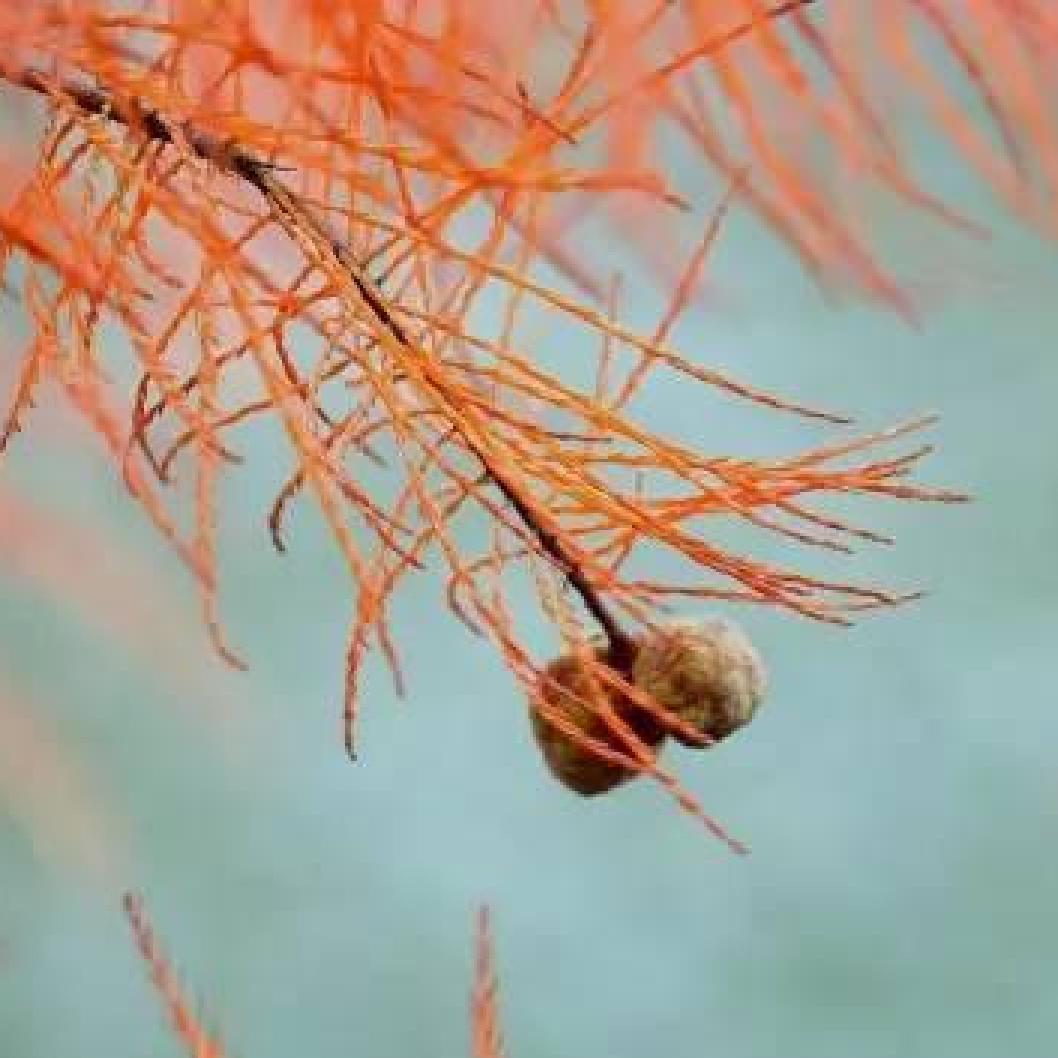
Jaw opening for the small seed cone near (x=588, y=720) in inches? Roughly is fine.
1 inch

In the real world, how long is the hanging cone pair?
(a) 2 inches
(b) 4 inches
(a) 2 inches

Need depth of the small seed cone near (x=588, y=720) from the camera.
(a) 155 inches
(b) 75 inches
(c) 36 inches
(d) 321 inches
(c) 36 inches

